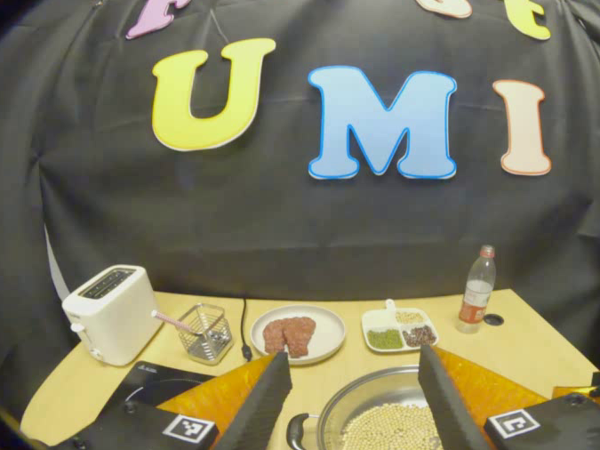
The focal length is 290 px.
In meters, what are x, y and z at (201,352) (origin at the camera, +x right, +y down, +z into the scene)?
(-0.231, 0.316, 0.549)

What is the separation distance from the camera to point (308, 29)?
60.7 centimetres

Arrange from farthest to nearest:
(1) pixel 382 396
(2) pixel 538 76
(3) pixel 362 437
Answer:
(2) pixel 538 76, (1) pixel 382 396, (3) pixel 362 437

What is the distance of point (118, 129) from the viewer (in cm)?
70.4

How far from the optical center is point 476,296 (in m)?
0.538

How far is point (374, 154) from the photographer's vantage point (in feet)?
2.247

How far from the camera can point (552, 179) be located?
0.606 m

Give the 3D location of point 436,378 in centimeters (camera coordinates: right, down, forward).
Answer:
(5.9, 8.0, 10.1)

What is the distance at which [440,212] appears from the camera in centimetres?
69.4

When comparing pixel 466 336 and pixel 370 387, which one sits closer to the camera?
pixel 370 387

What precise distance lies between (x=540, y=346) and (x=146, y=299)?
3.262ft

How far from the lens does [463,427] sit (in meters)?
0.059

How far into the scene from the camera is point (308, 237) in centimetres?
75.6

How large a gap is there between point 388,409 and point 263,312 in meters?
0.468

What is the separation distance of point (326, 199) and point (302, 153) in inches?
5.84

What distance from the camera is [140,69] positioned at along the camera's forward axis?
0.656 metres

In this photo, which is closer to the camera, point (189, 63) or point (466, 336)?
point (466, 336)

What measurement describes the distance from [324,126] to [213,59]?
40.1 cm

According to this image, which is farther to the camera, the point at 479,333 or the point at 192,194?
the point at 192,194

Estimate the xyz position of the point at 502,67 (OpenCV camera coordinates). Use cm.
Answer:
(57.2, -55.1, 55.5)

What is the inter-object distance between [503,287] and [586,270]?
404mm

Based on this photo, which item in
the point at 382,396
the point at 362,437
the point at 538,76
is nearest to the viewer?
the point at 362,437

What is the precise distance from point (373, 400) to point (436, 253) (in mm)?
498
